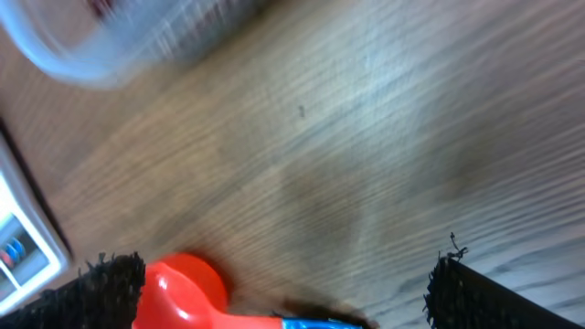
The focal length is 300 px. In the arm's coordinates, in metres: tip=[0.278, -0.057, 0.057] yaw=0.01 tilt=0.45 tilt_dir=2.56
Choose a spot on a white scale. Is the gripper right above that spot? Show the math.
White scale: pixel (33, 250)
Spot straight below the gripper: (338, 206)
Offset right in the picture ≈ -0.261 m
Offset up in the picture ≈ -0.069 m
Picture right, in the arm's axes = (cos(yaw), sin(yaw)) = (cos(0.01), sin(0.01)) = (1.000, 0.010)
Picture up, in the arm's axes = (-sin(yaw), cos(yaw)) = (-0.010, 1.000)
Move = offset right * picture right + offset up * picture up = -0.261 * (1.000, 0.010) + (-0.069) * (-0.010, 1.000) = (-0.260, -0.072) m
Goal = tip + move = (0.278, -0.057) + (-0.260, -0.072) = (0.018, -0.129) m
Length of the move = sqrt((-0.260)^2 + (-0.072)^2) = 0.270 m
Lined up (within 0.02 m)? 0.270 >= 0.02, so no
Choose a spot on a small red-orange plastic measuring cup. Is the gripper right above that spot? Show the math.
Small red-orange plastic measuring cup: pixel (184, 300)
Spot straight below the gripper: (338, 206)
Offset right in the picture ≈ -0.096 m
Offset up in the picture ≈ -0.072 m
Picture right, in the arm's axes = (cos(yaw), sin(yaw)) = (cos(0.01), sin(0.01)) = (1.000, 0.010)
Picture up, in the arm's axes = (-sin(yaw), cos(yaw)) = (-0.010, 1.000)
Move = offset right * picture right + offset up * picture up = -0.096 * (1.000, 0.010) + (-0.072) * (-0.010, 1.000) = (-0.095, -0.073) m
Goal = tip + move = (0.278, -0.057) + (-0.095, -0.073) = (0.183, -0.130) m
Length of the move = sqrt((-0.095)^2 + (-0.073)^2) = 0.120 m
Lined up (within 0.02 m)? 0.120 >= 0.02, so no
